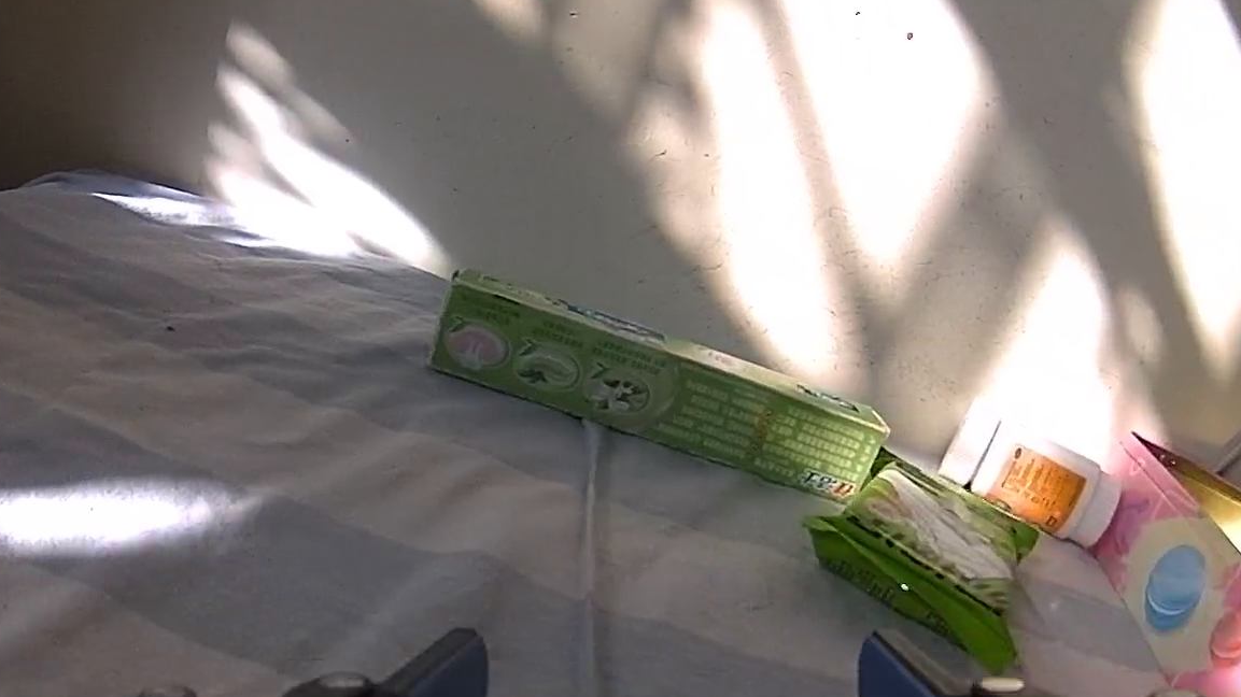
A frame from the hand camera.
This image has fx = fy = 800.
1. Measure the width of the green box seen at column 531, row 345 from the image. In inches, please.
1.7
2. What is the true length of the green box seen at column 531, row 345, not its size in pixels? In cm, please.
19.7
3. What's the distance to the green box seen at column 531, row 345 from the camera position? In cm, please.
32.2
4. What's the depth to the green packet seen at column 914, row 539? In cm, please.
29.3
